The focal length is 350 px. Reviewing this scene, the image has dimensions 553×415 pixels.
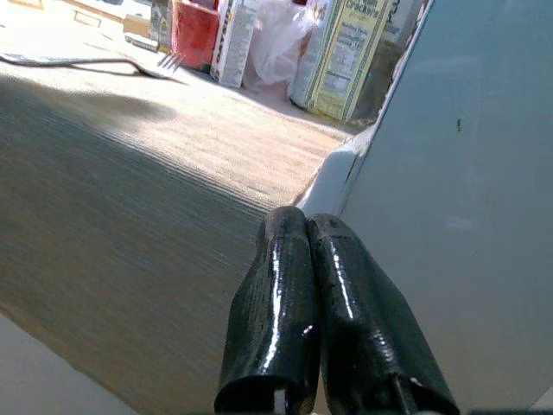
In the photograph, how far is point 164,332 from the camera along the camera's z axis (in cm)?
18.9

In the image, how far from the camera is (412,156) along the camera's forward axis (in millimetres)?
120

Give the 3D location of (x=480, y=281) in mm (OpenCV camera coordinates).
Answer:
(72, 27, 121)

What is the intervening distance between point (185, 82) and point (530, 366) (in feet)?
1.172

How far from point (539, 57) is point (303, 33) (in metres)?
0.404

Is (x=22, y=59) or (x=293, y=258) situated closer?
(x=293, y=258)

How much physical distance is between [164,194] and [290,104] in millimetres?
368

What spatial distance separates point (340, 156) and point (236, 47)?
1.260ft

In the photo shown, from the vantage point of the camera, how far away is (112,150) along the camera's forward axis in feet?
0.548

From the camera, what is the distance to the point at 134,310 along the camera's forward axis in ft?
0.634

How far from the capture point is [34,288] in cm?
22.6

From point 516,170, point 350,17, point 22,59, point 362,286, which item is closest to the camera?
point 362,286

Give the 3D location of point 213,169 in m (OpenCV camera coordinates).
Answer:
(-0.029, -0.016, 0.162)

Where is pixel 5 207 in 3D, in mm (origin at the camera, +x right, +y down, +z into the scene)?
(-163, 2, 210)

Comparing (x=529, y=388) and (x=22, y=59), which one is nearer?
(x=529, y=388)

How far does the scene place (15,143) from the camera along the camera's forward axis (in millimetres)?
190

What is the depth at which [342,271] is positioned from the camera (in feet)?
0.223

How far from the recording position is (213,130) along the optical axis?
8.89 inches

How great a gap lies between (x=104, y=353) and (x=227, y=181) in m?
0.150

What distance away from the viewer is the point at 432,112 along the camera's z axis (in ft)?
0.373

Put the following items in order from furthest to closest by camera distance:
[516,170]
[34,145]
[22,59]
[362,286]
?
1. [22,59]
2. [34,145]
3. [516,170]
4. [362,286]

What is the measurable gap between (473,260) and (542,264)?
0.77 inches
